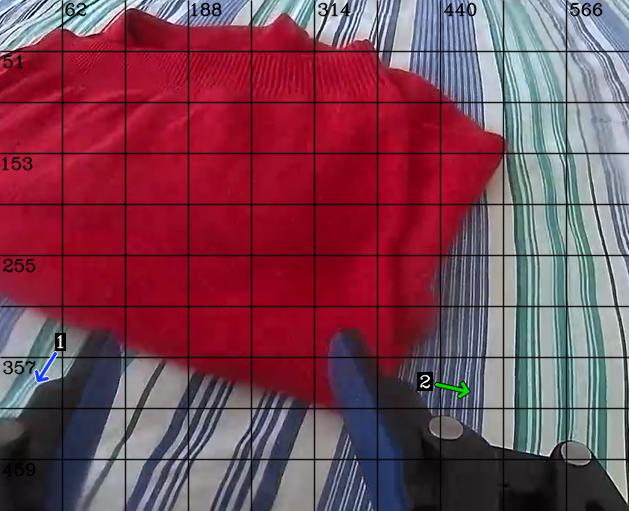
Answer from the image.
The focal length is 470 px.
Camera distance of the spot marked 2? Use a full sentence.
Relative to the camera, the spot marked 2 sits at a depth of 169 millimeters.
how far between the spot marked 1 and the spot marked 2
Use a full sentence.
A straight line from the spot marked 1 to the spot marked 2 would be 168 millimeters long.
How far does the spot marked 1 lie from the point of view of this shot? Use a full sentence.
Along the camera's viewing axis, the spot marked 1 is 158 millimeters out.
